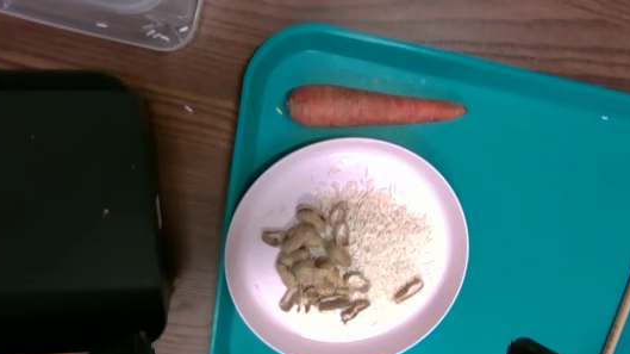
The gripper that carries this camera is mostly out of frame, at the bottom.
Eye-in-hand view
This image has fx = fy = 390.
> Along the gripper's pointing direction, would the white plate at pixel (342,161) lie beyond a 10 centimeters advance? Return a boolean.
True
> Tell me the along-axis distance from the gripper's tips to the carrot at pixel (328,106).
Roughly 0.190 meters ahead of the tips.
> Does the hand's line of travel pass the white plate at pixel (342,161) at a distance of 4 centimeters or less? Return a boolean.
True
